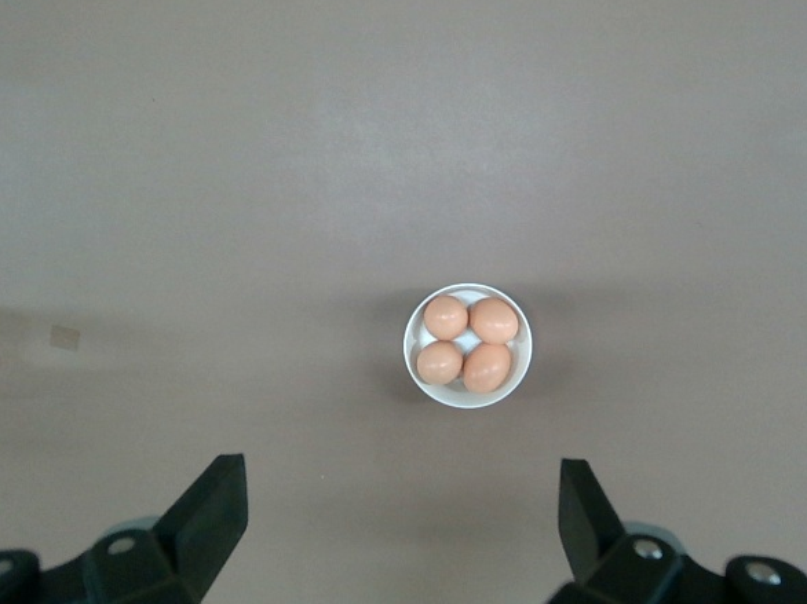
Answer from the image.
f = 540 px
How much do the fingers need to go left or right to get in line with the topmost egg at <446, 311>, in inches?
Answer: 0.7 to the right
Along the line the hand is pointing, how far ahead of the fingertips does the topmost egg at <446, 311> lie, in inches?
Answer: 12.9
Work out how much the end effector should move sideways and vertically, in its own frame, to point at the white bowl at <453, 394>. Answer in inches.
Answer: 1.0 to the right and 3.8 down
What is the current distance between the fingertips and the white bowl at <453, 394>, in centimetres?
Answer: 35.8
